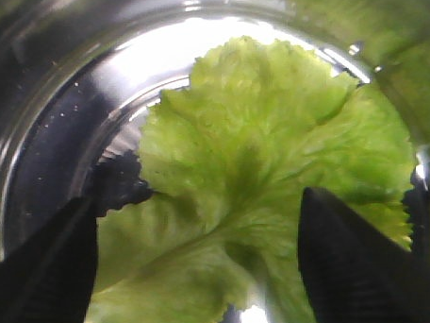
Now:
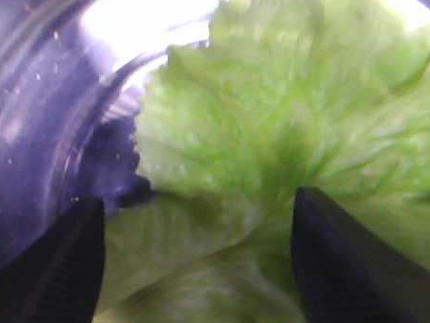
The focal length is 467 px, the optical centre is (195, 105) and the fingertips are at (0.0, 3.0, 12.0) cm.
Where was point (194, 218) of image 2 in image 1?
[178, 211]
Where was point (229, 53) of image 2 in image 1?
[203, 95]
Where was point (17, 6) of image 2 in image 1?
[46, 63]
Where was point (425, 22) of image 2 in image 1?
[343, 73]
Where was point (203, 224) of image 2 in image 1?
[184, 216]
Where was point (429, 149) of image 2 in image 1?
[343, 163]
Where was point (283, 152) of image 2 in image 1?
[242, 166]
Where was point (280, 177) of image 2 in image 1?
[240, 183]
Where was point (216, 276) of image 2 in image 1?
[194, 257]
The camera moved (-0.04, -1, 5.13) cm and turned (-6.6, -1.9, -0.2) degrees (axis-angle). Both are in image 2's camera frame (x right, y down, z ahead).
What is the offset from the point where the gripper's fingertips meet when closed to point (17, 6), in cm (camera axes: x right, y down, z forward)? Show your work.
Match in image 1: (46, 63)
Lens distortion: small
Corrected for the turn = (46, 63) rotated by (6.6, 1.9, 0.2) degrees = (61, 8)
Shift in x = 61 − 17 = 44 px
Pixels from centre = 61 − 195 = -134 px
Depth = (focal length × move right − pixels from centre × move ahead) / shift = (467 × (-0.04) − (-134) × 5.13) / 44 = (-18.68 − (-687.42)) / 44 = 668.74 / 44 = 15.2 cm
Right of the camera = (x − centre x) × depth / focal length = (17 − 195) × 15.2 / 467 = -5.8 cm
Down from the camera = (y − centre y) × depth / focal length = (6 − 105) × 15.2 / 467 = -3.2 cm
Offset = (right, down, depth) − fingertips = (-5.8, -3.2, 15.2) − (0.0, 3.0, 12.0) = (-5.8, -6.2, 3.2) cm
Between the fingers? no
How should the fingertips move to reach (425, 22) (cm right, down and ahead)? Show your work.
Match in image 1: (343, 73)
Lens distortion: small
Corrected for the turn = (343, 73) rotated by (6.6, 1.9, 0.2) degrees = (363, 18)
Shift in x = 363 − 425 = -62 px
Pixels from centre = 363 − 195 = 168 px
Depth = (focal length × move right − pixels from centre × move ahead) / shift = (467 × (-0.04) − 168 × 5.13) / (-62) = (-18.68 − 861.84) / (-62) = -880.52 / (-62) = 14.2 cm
Right of the camera = (x − centre x) × depth / focal length = (425 − 195) × 14.2 / 467 = 7.0 cm
Down from the camera = (y − centre y) × depth / focal length = (22 − 105) × 14.2 / 467 = -2.5 cm
Offset = (right, down, depth) − fingertips = (7.0, -2.5, 14.2) − (0.0, 3.0, 12.0) = (7.0, -5.5, 2.2) cm
Between the fingers? no
